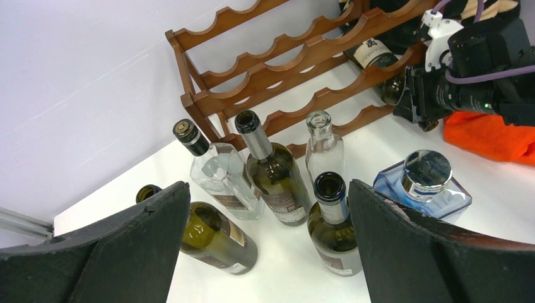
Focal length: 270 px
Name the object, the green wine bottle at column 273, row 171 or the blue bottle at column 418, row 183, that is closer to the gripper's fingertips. the blue bottle
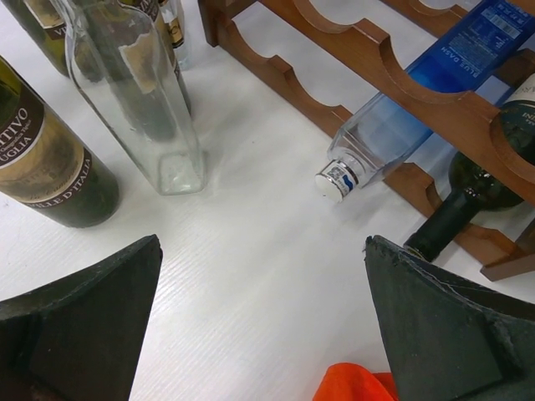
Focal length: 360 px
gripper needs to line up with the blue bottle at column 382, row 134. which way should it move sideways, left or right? right
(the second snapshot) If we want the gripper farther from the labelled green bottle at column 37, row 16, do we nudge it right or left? right
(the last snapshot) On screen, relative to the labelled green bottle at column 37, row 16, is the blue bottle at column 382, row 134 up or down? down
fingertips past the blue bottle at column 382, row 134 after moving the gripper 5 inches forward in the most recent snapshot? no
